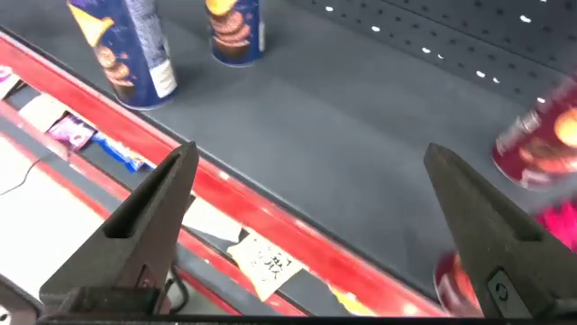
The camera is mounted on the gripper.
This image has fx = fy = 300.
What's the 3D distance point (x=503, y=45) to point (x=429, y=259)?
a: 274 mm
b: 141 mm
a
camera to point (x=442, y=246) distance pls
a: 251 mm
b: 146 mm
a
How far back from the lens is point (x=429, y=259)?
a: 374 mm
b: 243 mm
c: 574 mm
d: 158 mm
b
For this image, is the camera closer to point (x=283, y=135) or not, when compared with point (x=345, y=221)?
a: Yes
b: No
b
What's the distance between point (x=283, y=135) and point (x=394, y=213)?
a: 83 mm
b: 129 mm
b
What's the depth to point (x=205, y=91)?
a: 167 mm
b: 327 mm
c: 86 mm
b
Find the distance between point (x=442, y=246) and point (x=205, y=91).
a: 587 mm
b: 1232 mm
c: 280 mm
c
Out of point (x=394, y=213) and point (x=503, y=45), which one is the farther away?
a: point (x=394, y=213)
b: point (x=503, y=45)
b
